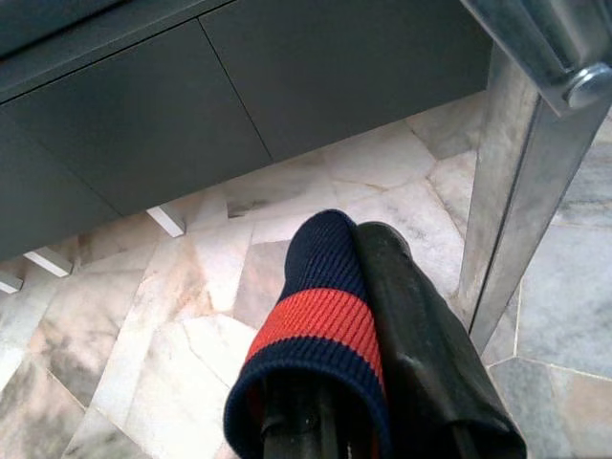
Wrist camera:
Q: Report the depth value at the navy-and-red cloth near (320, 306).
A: roughly 5.9 centimeters
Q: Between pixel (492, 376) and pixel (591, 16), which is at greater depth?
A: pixel (492, 376)
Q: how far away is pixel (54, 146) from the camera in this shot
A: roughly 72.1 centimeters
